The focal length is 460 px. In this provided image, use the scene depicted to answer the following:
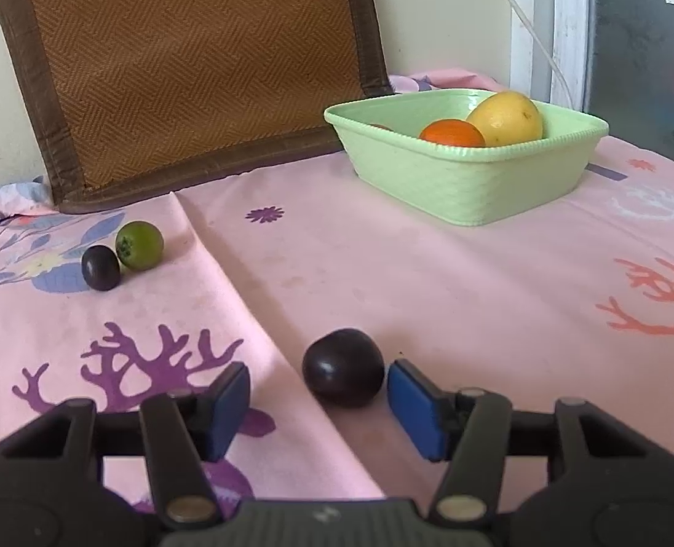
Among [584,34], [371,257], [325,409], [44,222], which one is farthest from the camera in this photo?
[584,34]

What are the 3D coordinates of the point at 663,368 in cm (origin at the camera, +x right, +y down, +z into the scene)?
(14.2, 4.2, 15.9)

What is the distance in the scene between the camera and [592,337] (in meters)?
0.18

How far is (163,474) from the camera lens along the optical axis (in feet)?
0.22

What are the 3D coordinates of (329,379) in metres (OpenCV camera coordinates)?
(-0.002, 0.036, 0.151)

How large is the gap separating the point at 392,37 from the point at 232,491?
52.9 cm

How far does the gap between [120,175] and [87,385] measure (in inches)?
11.66

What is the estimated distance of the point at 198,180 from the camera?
1.257 feet

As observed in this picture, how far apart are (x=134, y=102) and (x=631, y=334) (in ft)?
1.47

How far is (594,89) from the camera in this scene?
52.0cm

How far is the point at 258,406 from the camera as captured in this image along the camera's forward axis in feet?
0.53

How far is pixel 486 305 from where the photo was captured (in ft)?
0.67

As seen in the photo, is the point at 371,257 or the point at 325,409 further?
the point at 371,257

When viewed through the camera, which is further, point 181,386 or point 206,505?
point 181,386

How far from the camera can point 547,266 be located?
0.23 m

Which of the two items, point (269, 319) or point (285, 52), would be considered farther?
point (285, 52)

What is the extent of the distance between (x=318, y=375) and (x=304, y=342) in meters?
0.04

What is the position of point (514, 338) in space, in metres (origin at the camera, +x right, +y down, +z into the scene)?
(0.075, 0.028, 0.184)

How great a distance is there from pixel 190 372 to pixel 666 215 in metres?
0.33

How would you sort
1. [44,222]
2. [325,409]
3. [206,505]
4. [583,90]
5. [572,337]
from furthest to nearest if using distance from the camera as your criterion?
1. [583,90]
2. [44,222]
3. [572,337]
4. [325,409]
5. [206,505]

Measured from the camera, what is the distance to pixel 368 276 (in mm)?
230

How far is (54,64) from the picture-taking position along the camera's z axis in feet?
1.14

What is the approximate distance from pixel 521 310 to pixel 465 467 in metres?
0.14
